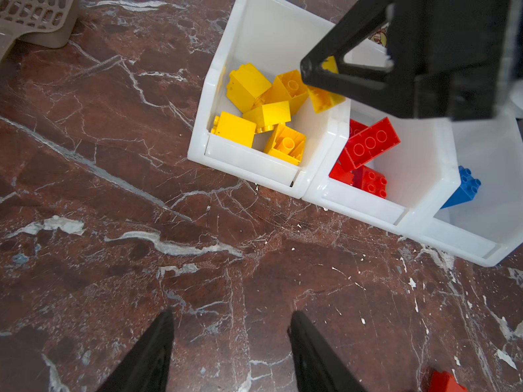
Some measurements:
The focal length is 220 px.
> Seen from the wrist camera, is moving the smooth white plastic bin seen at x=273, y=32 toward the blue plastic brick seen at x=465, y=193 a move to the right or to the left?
Right.
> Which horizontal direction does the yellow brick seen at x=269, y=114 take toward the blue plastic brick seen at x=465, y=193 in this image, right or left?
Right.
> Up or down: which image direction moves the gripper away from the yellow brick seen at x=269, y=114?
Down.
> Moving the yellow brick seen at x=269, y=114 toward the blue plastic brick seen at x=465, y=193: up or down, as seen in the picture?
Down.
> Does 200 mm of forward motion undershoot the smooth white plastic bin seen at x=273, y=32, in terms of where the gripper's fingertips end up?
Yep.
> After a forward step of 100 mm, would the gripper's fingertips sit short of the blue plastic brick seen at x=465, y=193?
Yep.
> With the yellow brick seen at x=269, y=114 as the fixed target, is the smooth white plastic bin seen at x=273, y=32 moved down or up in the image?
Down.
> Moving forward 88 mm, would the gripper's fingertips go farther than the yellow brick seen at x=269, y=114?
Nope.
